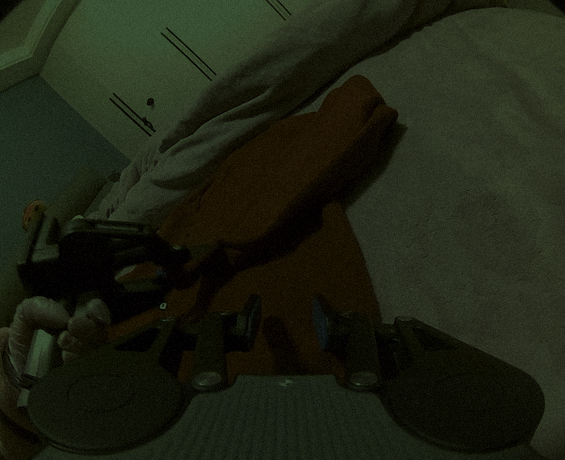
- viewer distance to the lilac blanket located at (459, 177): 5.2 inches
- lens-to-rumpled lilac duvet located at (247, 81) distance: 16.4 inches
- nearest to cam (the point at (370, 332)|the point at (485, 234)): the point at (370, 332)
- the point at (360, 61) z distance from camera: 14.7 inches
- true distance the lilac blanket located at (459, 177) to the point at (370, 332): 4.6 inches
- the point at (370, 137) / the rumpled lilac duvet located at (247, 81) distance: 13.9 inches
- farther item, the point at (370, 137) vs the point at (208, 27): the point at (208, 27)
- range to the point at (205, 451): 1.4 inches
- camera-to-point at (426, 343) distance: 2.9 inches
